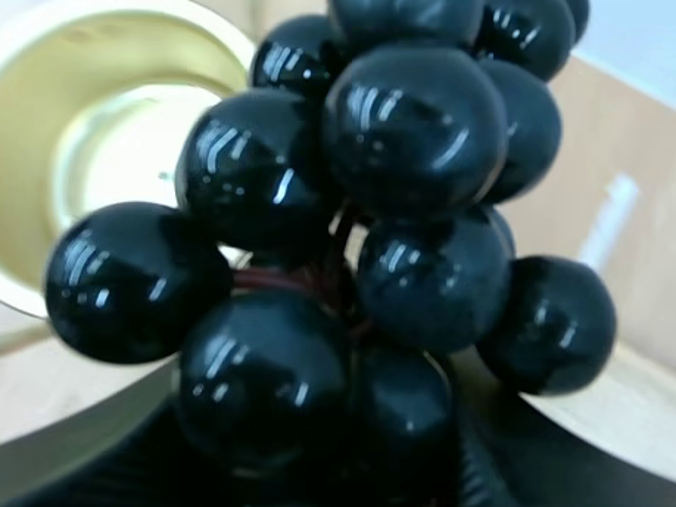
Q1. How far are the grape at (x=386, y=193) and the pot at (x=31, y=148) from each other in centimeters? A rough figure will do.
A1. 29 cm.

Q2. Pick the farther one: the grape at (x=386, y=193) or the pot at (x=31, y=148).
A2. The pot.

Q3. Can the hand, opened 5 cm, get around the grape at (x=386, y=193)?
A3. Yep.

